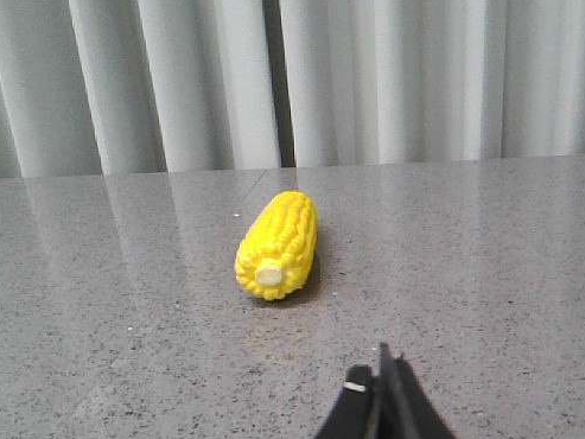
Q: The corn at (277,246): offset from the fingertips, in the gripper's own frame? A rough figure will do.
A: left 0.07m / down 0.06m / forward 0.26m
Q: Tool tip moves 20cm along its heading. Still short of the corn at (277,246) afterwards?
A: yes
